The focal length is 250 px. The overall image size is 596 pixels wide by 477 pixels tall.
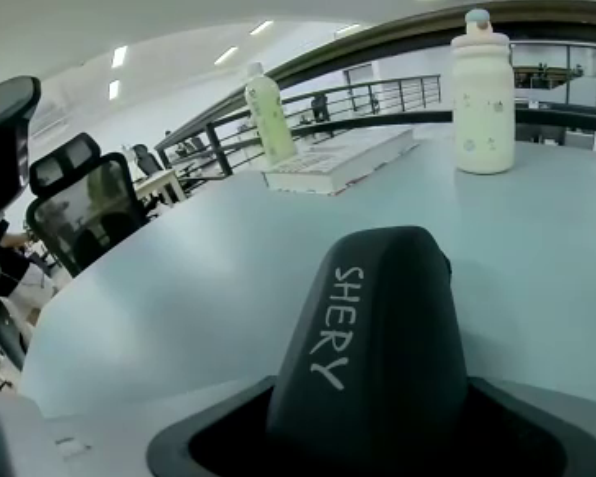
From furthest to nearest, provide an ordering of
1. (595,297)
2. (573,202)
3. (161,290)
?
(161,290) > (573,202) > (595,297)

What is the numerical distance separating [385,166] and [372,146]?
0.130ft

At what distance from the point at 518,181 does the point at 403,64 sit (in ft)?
22.80

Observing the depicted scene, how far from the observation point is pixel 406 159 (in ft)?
1.24

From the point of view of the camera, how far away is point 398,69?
5.14 meters

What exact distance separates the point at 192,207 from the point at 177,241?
18.4 cm

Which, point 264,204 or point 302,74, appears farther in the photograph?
point 302,74

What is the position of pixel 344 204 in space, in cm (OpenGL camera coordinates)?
(5.7, 4.4, -30.6)

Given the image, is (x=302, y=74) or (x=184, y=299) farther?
(x=302, y=74)

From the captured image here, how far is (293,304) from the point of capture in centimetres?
18.7

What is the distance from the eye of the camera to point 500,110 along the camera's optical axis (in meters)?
0.20

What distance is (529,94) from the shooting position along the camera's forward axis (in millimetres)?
4407

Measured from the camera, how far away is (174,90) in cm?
682.5

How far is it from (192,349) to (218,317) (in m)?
0.03

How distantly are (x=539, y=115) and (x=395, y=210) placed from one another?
45.9cm

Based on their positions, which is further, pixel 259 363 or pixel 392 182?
pixel 392 182

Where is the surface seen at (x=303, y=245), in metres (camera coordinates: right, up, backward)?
(0.005, -0.007, -0.256)

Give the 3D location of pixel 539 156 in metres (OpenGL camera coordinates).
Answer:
(0.345, 0.134, -0.247)

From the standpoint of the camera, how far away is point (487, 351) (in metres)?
0.09

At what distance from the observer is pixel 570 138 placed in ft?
13.33

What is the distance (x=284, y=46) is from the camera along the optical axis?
621.9cm

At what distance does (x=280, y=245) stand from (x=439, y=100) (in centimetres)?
838.8

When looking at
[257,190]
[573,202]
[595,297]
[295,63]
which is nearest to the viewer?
[595,297]
